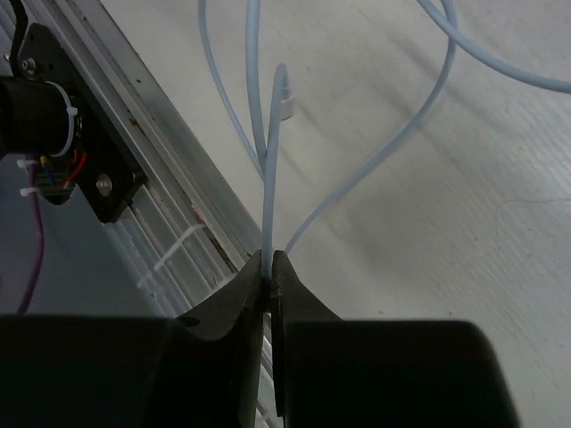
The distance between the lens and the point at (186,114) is 0.260m.
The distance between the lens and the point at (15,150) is 0.277m.
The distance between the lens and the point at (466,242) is 0.180m.
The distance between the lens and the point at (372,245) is 0.205m.
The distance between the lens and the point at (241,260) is 0.264m.
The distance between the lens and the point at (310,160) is 0.216m.
